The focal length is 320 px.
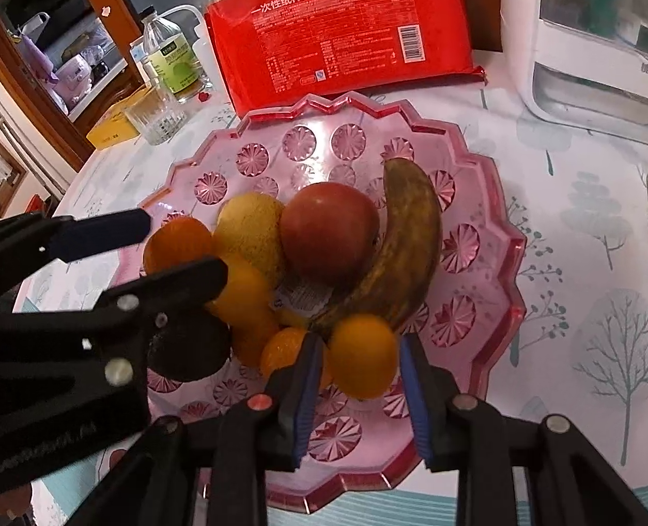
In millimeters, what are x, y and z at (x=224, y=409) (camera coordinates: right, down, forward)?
(-62, 87, 169)

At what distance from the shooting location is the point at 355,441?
0.127 meters

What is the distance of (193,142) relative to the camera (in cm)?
38.3

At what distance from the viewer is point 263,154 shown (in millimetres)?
252

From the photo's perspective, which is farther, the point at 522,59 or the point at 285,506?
the point at 522,59

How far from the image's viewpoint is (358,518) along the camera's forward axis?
146mm

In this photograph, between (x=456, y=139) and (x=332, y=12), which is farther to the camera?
(x=332, y=12)

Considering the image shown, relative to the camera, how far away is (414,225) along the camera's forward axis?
16.0 centimetres

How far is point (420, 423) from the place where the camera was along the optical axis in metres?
0.076

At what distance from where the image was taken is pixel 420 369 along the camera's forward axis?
9.2cm

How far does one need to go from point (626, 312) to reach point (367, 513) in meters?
0.223

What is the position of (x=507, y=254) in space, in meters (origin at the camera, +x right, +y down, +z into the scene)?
(0.086, -0.004, 0.131)

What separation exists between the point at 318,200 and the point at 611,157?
0.943 ft

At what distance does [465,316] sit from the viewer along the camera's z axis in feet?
0.457

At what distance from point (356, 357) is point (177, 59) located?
1.779 ft

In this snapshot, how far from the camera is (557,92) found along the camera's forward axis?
20.6 centimetres

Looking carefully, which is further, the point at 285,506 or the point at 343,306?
the point at 343,306

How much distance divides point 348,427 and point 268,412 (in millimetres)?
79

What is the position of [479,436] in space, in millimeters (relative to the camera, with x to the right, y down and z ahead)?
(36, 42, 60)

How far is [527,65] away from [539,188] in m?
0.117

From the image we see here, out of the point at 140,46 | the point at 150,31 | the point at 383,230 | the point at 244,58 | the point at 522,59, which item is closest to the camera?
the point at 383,230

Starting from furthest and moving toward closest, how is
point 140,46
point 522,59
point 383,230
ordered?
point 140,46
point 522,59
point 383,230

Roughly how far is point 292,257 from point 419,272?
0.247 feet
